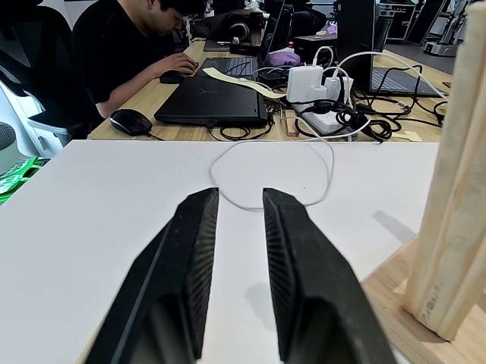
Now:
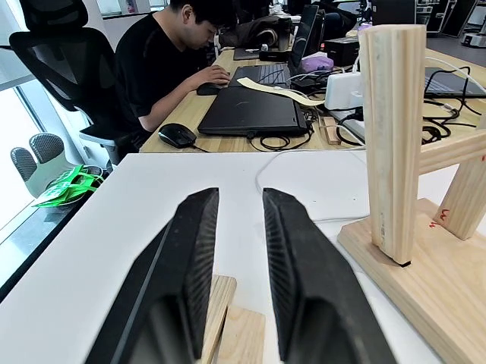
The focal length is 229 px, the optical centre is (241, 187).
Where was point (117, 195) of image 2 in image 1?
[54, 182]
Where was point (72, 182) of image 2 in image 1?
[24, 175]
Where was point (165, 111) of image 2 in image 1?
[125, 98]
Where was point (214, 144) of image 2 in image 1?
[171, 132]
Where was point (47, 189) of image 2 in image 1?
out of view
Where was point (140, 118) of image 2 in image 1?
[97, 105]
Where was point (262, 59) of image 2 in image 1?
[232, 52]
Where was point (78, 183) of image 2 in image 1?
[30, 176]
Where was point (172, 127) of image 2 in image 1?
[125, 113]
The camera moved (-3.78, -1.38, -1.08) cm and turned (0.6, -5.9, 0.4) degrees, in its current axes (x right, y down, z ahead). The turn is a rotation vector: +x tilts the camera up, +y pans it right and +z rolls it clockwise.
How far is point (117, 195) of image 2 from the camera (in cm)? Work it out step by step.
In image 1: (54, 182)
Lens distortion: small
Without the rotation = (54, 182) rotated by (-0.6, 5.9, -0.4) degrees = (90, 186)
Parallax in x = 90 − 117 = -27 px
Pixels from centre = 90 − 241 = -151 px
Depth = (focal length × move right − pixels from centre × move ahead) ÷ parallax = (229 × (-3.78) − (-151) × (-1.08)) ÷ (-27) = (-865.62 − 163.08) ÷ (-27) = -1028.7 ÷ (-27) = 38.1 cm
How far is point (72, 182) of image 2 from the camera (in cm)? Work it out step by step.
In image 1: (24, 175)
Lens distortion: small
Without the rotation = (24, 175) rotated by (-0.6, 5.9, -0.4) degrees = (65, 180)
Parallax in x = 65 − 72 = -7 px, too small to triangulate
Depth by eye ≈ 130.3 cm
